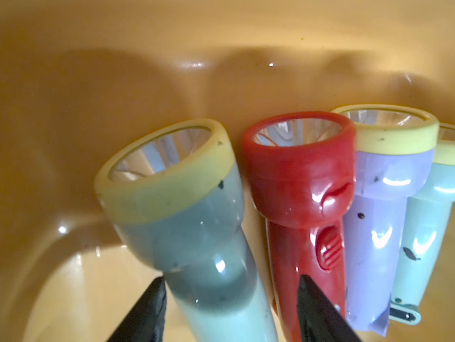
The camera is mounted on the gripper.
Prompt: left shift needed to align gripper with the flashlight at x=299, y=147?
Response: no

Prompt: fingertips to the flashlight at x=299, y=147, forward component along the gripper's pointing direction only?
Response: Something like 10 millimetres.

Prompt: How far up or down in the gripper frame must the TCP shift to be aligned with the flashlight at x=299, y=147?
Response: Go 50 millimetres up.

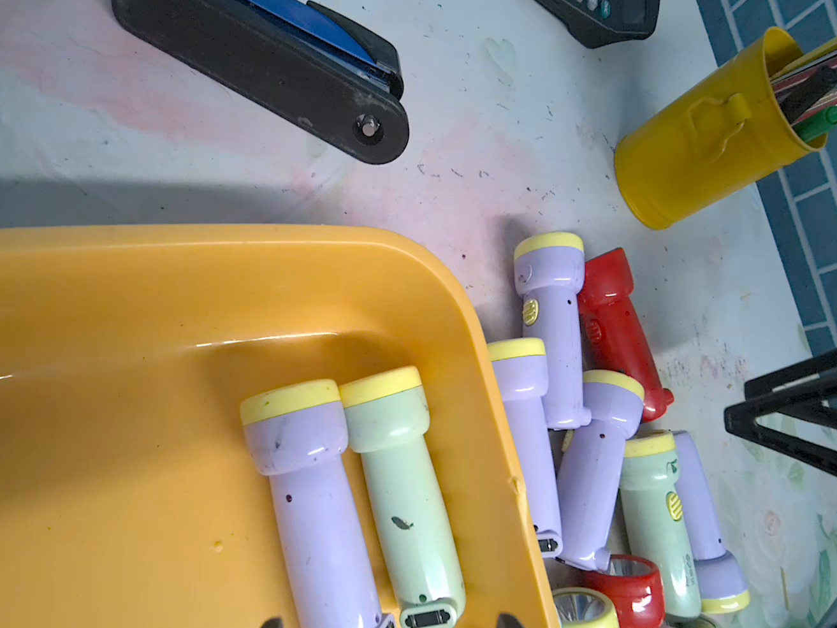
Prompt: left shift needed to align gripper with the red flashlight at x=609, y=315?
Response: no

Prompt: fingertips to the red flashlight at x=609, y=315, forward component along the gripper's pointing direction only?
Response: Something like 235 millimetres.

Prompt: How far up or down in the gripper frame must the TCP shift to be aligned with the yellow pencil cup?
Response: Go 94 millimetres up.

